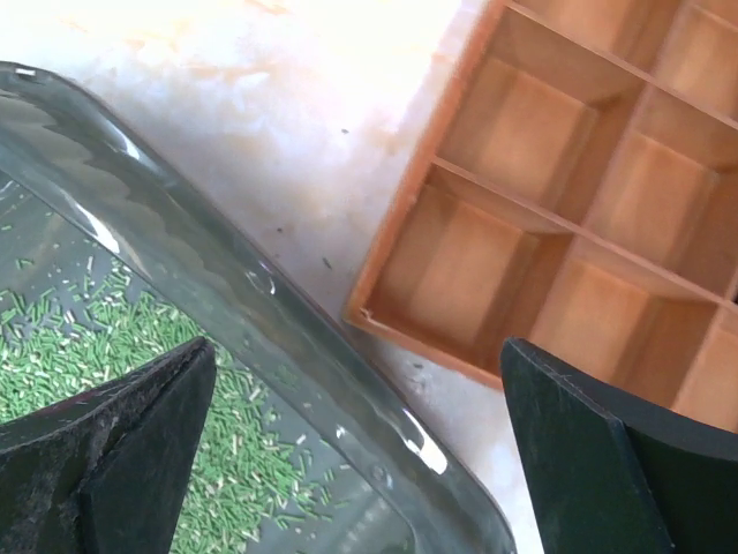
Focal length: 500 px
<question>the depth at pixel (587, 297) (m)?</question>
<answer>Depth: 0.289 metres.</answer>
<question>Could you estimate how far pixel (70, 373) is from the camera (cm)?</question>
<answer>Approximately 26.6 centimetres.</answer>
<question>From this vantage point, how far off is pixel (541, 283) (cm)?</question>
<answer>The camera is 25.8 centimetres from pixel (541, 283).</answer>
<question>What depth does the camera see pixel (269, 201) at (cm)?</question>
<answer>27.9 centimetres, roughly.</answer>
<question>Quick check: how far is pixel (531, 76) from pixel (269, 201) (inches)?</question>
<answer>They're about 6.5 inches apart.</answer>
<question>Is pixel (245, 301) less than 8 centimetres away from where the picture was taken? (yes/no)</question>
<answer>no</answer>
